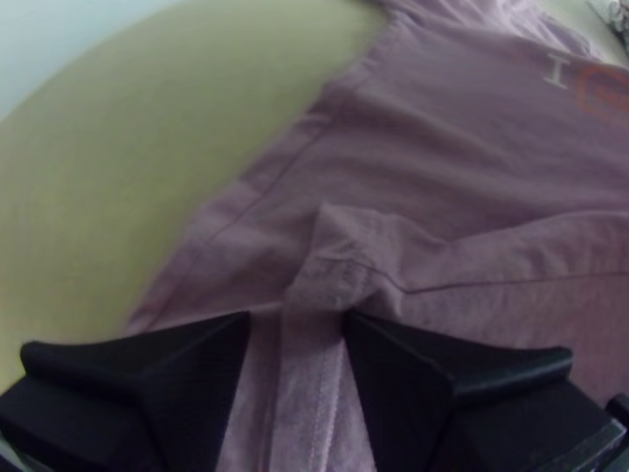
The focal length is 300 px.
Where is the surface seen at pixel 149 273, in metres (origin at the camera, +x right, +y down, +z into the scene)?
(-0.082, 0.018, 0.134)

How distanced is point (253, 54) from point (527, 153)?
0.599ft

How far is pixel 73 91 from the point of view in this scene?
0.196m

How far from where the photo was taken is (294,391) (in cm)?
10.7

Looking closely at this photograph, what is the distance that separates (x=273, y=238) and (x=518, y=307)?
112 mm

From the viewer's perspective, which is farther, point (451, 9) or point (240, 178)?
point (451, 9)

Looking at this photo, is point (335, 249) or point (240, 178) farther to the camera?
point (240, 178)

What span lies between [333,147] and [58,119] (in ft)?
0.828

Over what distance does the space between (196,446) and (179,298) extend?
2.78 inches

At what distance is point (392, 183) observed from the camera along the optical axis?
13.5 cm

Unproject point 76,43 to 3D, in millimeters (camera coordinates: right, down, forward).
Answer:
(-350, -296, 273)

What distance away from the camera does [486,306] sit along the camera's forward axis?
108mm

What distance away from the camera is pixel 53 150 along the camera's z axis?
173mm

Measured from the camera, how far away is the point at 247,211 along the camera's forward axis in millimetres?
131

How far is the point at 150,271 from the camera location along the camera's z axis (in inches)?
5.30

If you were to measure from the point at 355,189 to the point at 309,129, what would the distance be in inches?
1.69

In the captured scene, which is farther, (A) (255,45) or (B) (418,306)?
(A) (255,45)

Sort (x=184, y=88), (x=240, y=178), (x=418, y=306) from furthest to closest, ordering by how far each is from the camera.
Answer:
(x=184, y=88) > (x=240, y=178) > (x=418, y=306)

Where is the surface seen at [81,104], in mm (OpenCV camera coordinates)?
(-200, -117, 186)

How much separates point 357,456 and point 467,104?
186 millimetres

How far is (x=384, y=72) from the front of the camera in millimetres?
163

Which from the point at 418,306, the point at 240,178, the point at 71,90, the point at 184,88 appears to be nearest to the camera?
the point at 418,306

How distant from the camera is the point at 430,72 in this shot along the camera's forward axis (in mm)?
161
